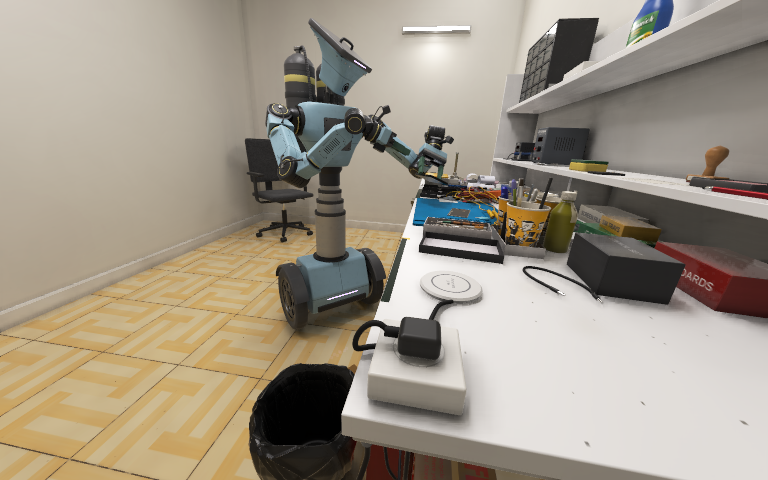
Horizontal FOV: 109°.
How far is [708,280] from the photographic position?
43.0cm

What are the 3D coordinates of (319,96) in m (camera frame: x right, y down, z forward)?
(-0.323, -0.718, 1.371)

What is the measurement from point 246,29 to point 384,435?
12.469 ft

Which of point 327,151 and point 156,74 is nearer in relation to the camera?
point 327,151

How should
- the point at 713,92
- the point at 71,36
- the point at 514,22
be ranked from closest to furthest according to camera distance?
the point at 713,92
the point at 71,36
the point at 514,22

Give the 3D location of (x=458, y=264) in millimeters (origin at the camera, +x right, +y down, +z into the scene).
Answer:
(147, 48, 542)

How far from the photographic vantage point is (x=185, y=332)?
1.429 meters

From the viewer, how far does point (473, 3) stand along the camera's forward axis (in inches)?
97.25

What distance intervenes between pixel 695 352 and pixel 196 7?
3452mm

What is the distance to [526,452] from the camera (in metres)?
0.210

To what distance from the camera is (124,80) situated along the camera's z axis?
71.51 inches

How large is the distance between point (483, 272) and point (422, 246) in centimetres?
13.7

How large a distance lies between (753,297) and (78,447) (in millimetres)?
1706

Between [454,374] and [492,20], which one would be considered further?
[492,20]

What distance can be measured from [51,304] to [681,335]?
2.574 m

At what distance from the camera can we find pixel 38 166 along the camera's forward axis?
145.6 centimetres

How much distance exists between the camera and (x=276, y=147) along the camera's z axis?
106.6 centimetres

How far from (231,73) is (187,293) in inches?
88.39

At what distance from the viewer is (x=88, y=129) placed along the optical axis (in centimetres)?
165.2

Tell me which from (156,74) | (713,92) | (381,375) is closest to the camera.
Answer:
(381,375)

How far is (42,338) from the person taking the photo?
4.407 ft

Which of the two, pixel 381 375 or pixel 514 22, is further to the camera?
pixel 514 22

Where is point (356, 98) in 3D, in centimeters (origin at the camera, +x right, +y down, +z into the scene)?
(-28.9, -148.8, 288.2)
